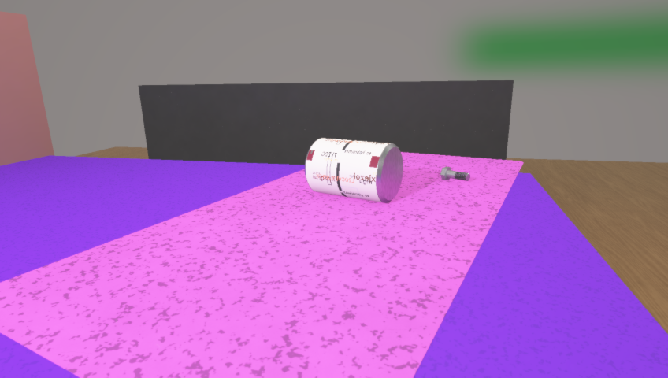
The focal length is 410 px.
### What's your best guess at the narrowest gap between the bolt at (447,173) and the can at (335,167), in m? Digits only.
0.102

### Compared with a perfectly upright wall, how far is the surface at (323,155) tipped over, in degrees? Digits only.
35

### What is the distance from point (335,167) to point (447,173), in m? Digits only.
0.198

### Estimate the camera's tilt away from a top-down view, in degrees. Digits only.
74

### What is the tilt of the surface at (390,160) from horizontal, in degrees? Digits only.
90

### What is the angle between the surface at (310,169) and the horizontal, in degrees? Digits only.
86

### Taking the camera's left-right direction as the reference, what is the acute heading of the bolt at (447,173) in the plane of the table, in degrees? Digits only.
44

